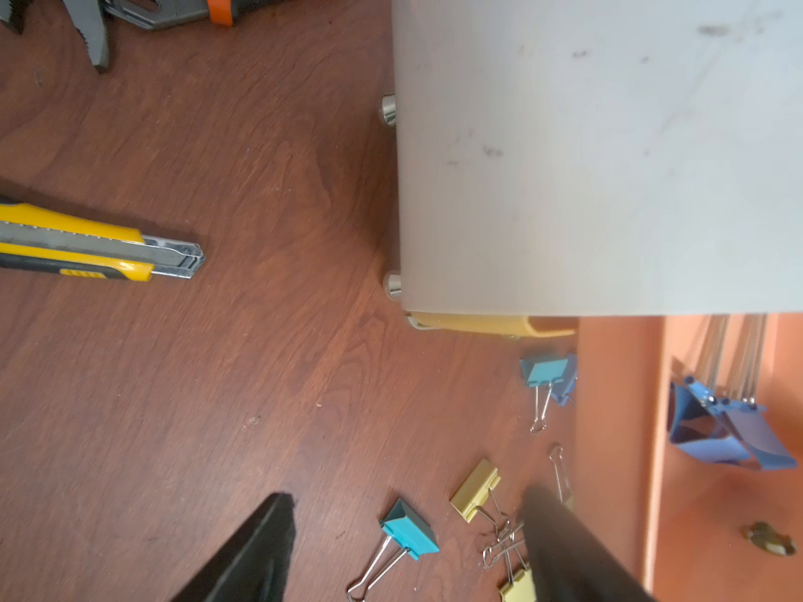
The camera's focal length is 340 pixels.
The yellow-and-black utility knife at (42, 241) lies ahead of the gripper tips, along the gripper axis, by 0.107 metres.
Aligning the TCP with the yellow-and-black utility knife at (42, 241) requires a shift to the left.
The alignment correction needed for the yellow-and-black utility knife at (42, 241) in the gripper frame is 0.189 metres left and 0.039 metres up.
